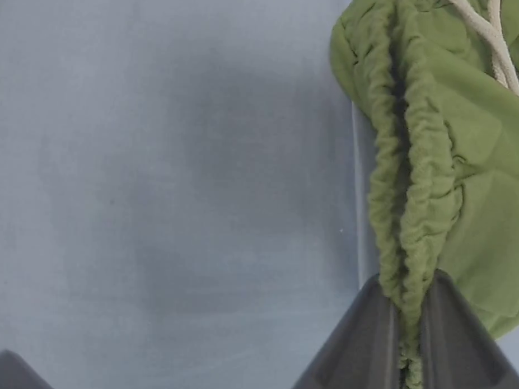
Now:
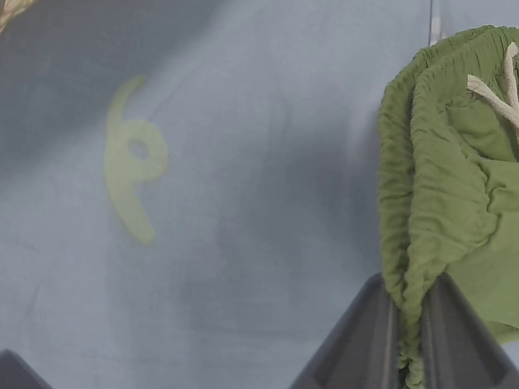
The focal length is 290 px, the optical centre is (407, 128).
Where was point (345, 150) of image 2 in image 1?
[218, 48]
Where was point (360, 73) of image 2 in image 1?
out of view
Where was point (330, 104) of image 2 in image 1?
out of view
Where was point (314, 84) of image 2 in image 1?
out of view
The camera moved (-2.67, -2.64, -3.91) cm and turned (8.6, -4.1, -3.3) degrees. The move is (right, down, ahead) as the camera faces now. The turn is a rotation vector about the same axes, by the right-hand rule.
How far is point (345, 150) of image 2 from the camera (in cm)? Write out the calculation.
Match in image 1: (218, 48)
Lens distortion: too large to triangulate
Estimated depth ~ 12.9 cm
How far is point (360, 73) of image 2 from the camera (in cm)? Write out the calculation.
Match in image 1: out of view, so can't triangulate
Estimated depth ~ 14.7 cm
